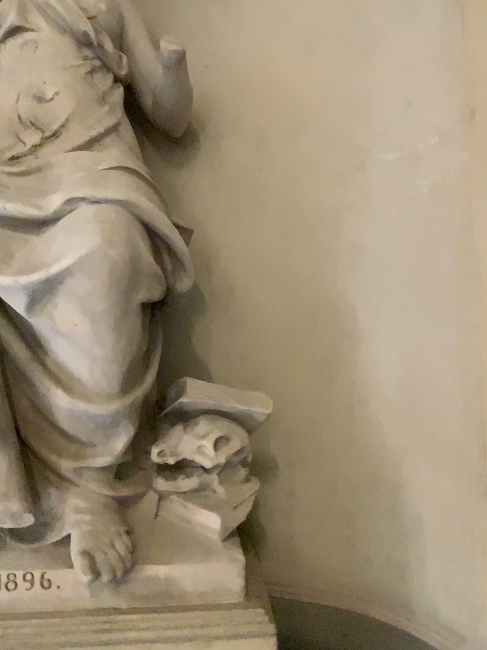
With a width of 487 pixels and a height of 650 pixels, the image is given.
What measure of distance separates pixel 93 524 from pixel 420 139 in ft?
6.13

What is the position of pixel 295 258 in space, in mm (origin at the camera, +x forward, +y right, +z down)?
(2772, 248, -315)

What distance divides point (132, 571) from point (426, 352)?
4.34ft

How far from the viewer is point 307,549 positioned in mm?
2671

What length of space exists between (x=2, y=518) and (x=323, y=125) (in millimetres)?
2098

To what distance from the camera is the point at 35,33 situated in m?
2.34

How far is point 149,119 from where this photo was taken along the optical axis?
2904 millimetres

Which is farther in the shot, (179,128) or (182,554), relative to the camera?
(179,128)

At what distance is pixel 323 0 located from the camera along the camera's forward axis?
2.75 m

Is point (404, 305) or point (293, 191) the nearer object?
point (404, 305)

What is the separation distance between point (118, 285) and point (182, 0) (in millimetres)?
2044

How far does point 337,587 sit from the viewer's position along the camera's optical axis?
258cm

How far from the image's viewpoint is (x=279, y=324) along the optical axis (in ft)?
9.17

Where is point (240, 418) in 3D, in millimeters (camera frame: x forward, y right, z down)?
(2253, -10, 357)

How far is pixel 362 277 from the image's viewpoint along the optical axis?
2571mm

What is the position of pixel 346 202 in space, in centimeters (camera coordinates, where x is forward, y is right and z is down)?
(265, 46, -55)

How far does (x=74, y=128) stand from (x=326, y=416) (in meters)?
1.61

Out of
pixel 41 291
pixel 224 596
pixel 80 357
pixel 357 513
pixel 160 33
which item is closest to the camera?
pixel 41 291

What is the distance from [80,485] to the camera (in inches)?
78.8

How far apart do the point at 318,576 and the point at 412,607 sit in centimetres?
46

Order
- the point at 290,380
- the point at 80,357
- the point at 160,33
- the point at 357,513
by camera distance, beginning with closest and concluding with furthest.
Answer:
1. the point at 80,357
2. the point at 357,513
3. the point at 290,380
4. the point at 160,33

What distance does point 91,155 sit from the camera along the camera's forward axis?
7.00ft

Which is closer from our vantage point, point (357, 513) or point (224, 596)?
point (224, 596)
